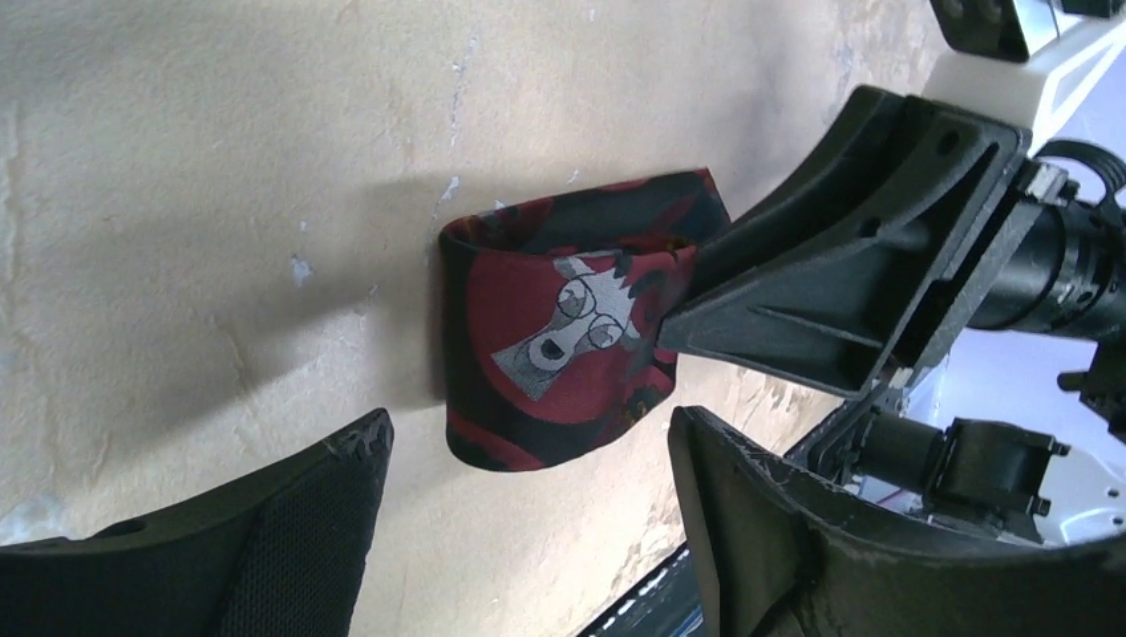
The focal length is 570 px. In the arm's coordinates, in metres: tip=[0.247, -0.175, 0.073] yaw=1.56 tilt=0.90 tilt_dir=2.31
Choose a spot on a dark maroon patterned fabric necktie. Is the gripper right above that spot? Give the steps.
Dark maroon patterned fabric necktie: at (568, 264)
Spot straight below the gripper: (480, 390)
Gap right in the image ≈ 0.020 m
Gap up in the image ≈ 0.037 m
Image right, in the arm's axes = (cos(yaw), sin(yaw)) = (cos(1.56), sin(1.56)) = (0.011, 1.000)
Image up, in the arm's axes = (-sin(yaw), cos(yaw)) = (-1.000, 0.011)
Move = gap right × image right + gap up × image up = 0.020 × (0.011, 1.000) + 0.037 × (-1.000, 0.011) = (-0.037, 0.020) m
Target = tip + move = (0.247, -0.175) + (-0.037, 0.020) = (0.210, -0.155) m
Length of the move = √((-0.037)² + 0.020²) = 0.042 m
Lined up (within 0.02 m)? 0.042 ≥ 0.02, so no
